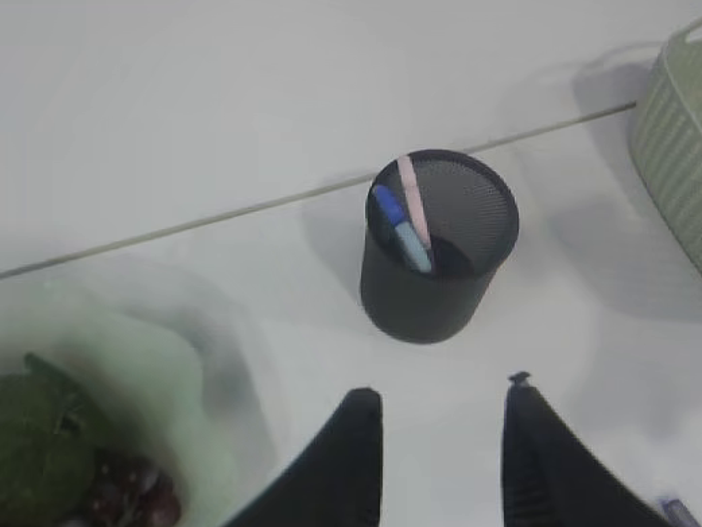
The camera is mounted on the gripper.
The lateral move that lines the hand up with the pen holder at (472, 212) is 1.9 centimeters to the right.
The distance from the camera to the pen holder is 37.5 centimeters.
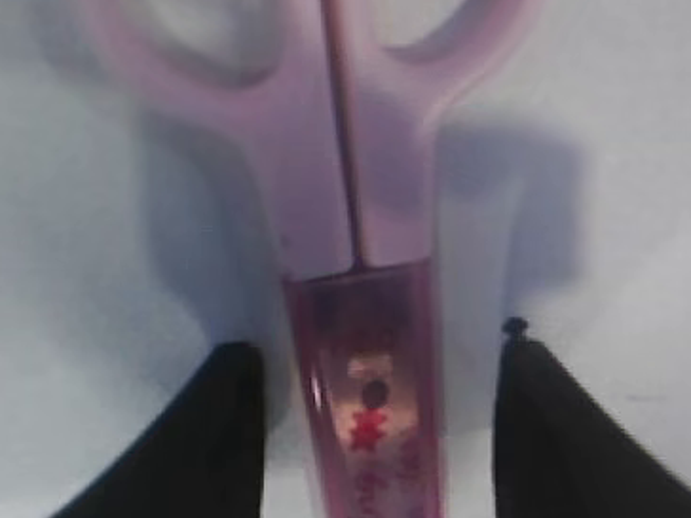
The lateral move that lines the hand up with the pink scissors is 0.6 centimeters to the left.
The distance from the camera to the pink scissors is 11.4 centimeters.
